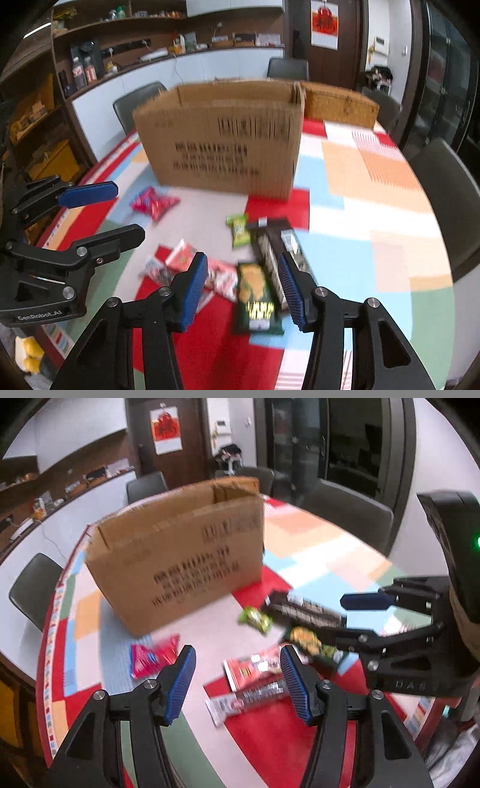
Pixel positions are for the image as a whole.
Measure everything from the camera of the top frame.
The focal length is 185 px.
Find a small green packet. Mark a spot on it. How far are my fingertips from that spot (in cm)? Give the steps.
Where the fingertips would meet: pixel (244, 257), depth ≈ 12.9 cm
Small green packet: pixel (239, 229), depth ≈ 23.6 cm
Ahead = object depth - fingertip depth = 23.6 - 12.9 = 10.7 cm
Right of the fingertips ≈ -0.6 cm
Down from the fingertips ≈ -0.7 cm
Total distance = √(ahead² + right² + down²) = √(10.7² + (-0.6)² + (-0.7)²) = 10.7 cm
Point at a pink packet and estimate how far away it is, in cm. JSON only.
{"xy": [153, 206], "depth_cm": 25.4}
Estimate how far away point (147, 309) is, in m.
0.061
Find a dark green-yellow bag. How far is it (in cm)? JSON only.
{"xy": [258, 299], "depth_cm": 17.3}
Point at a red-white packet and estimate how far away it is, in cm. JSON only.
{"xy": [221, 277], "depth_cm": 19.8}
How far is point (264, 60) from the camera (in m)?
1.445
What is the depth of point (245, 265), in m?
0.206
